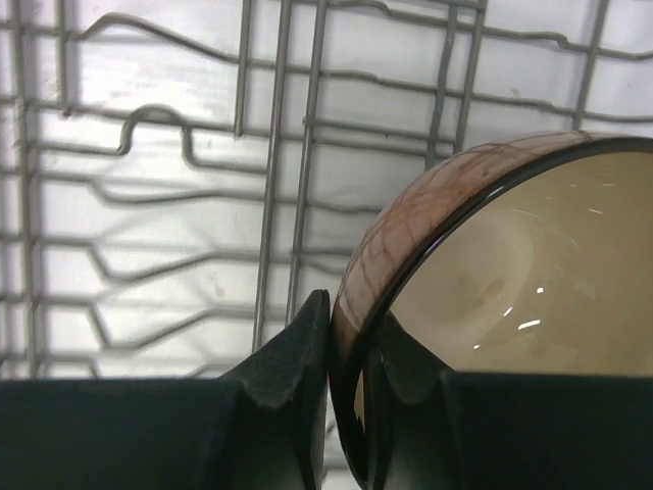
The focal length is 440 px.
The spot at [214, 249] sits 21.1 cm from the camera.
Of the brown bowl seen at [579, 265] and the spot at [124, 294], the camera is closer to the brown bowl seen at [579, 265].
Straight-line distance, the brown bowl seen at [579, 265] to the dish rack seen at [272, 153]: 13.6 cm.
